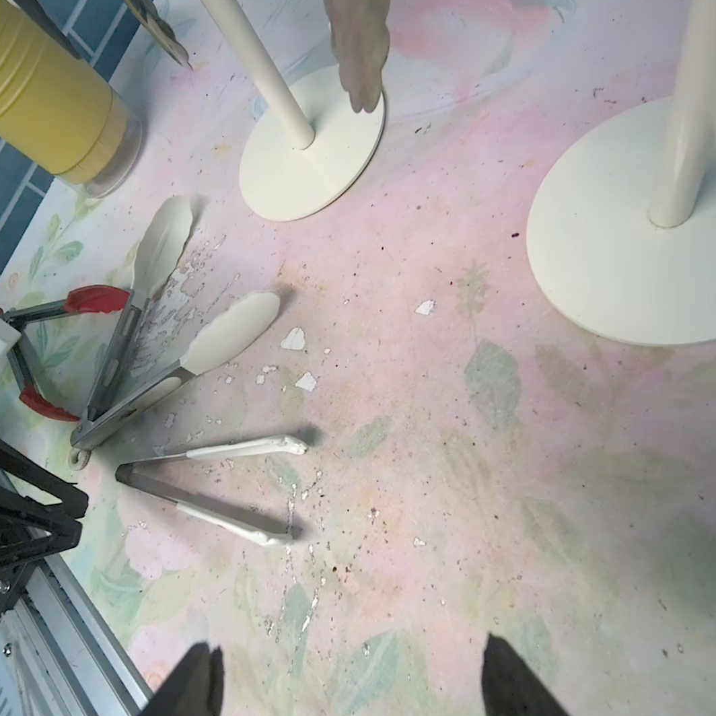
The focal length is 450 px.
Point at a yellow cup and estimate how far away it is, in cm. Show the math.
Position in the image: (35, 94)
Edges: (5, 140), (68, 53)
Apparent span = sqrt((68 - 5)**2 + (140 - 53)**2) = 107 px
Actual span ~ 9.9 cm
Depth = focal length * actual span / apparent span = 450 * 9.9 / 107 = 41.6 cm
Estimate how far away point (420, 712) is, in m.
0.238
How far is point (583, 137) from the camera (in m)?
0.281
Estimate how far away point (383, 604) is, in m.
0.261
